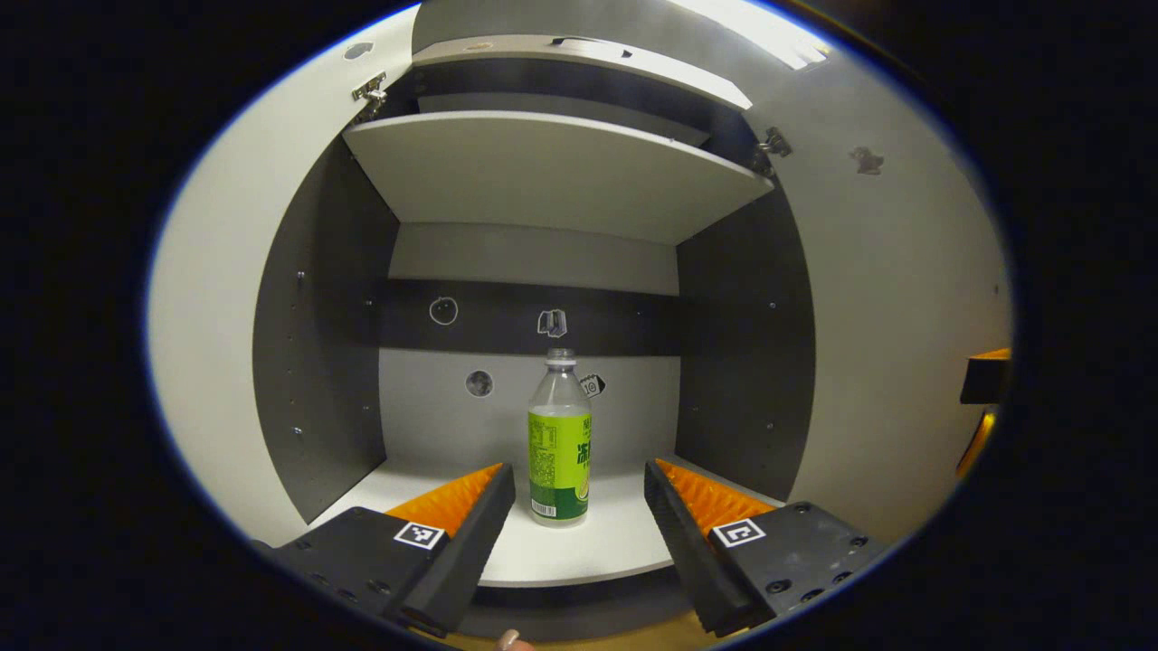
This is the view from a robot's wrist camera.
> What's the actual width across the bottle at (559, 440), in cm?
5.8 centimetres
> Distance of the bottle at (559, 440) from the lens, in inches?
9.3 inches
